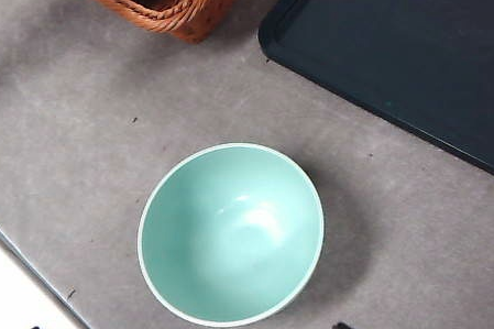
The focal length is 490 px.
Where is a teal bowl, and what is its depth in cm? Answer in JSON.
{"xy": [229, 233], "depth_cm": 36.2}
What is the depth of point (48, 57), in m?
0.495
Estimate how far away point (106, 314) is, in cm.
38.1
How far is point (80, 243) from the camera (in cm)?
41.0
